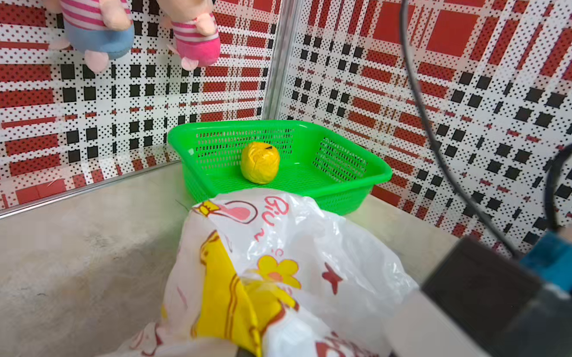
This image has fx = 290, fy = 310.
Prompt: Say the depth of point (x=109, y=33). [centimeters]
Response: 33.2

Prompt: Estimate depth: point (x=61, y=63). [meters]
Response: 0.399

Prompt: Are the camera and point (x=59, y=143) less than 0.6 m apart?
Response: yes

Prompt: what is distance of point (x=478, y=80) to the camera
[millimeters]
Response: 596

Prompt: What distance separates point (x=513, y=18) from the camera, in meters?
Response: 0.547

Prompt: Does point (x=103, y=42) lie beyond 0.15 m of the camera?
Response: yes

